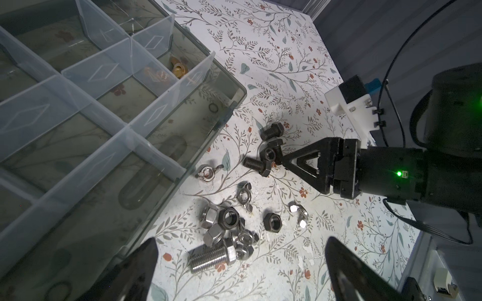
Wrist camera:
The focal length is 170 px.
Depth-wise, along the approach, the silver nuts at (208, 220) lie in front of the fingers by 2.9 in.
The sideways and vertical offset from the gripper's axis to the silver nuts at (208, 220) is 1.4 in to the left and 2.4 in down.
